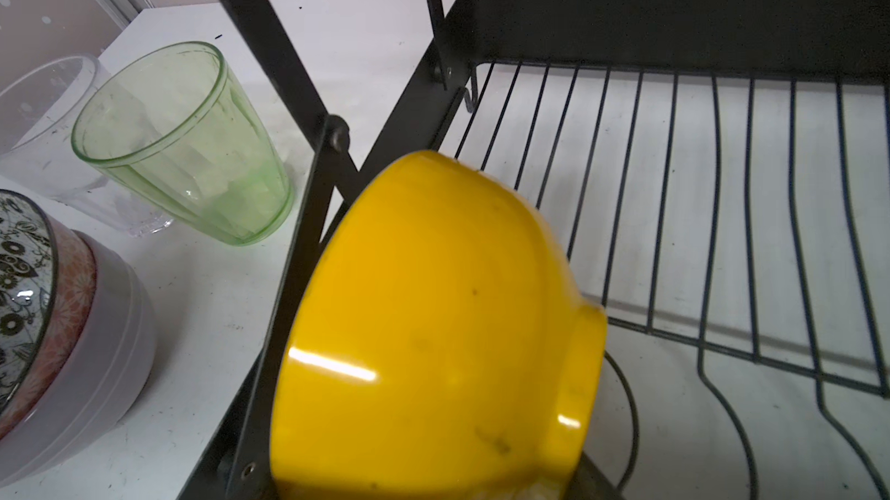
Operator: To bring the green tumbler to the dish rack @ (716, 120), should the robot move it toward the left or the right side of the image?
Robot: Right.
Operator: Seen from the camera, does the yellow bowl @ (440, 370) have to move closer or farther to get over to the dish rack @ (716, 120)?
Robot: Farther.
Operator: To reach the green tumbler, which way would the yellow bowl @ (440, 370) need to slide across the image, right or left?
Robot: Left.
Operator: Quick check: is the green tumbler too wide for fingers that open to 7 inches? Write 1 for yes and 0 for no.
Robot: 0
